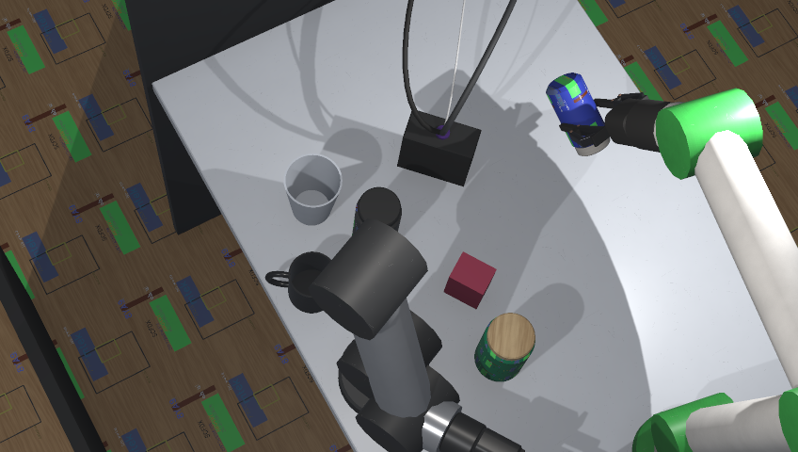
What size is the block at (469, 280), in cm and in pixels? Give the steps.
Actual span ≈ 6.0 cm
Edges: (452, 271), (487, 289)
Apparent span = √((487 - 452)² + (289 - 271)²) = 39 px
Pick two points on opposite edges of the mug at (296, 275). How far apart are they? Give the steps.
Actual span ≈ 7.7 cm
Edges: (292, 302), (300, 254)
Apparent span = √((300 - 292)² + (302 - 254)²) = 49 px
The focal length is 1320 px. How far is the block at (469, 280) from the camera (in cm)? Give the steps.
Distance = focal length × actual span / apparent span = 1320 × 6.0 / 39 = 203.1 cm
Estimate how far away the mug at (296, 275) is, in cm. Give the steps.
Distance = focal length × actual span / apparent span = 1320 × 7.7 / 49 = 207.4 cm
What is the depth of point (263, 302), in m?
2.86
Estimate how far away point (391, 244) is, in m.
1.70
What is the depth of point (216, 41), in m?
2.22
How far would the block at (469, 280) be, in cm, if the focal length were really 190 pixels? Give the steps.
Distance = focal length × actual span / apparent span = 190 × 6.0 / 39 = 29.2 cm
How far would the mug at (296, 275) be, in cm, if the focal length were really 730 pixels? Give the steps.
Distance = focal length × actual span / apparent span = 730 × 7.7 / 49 = 114.7 cm
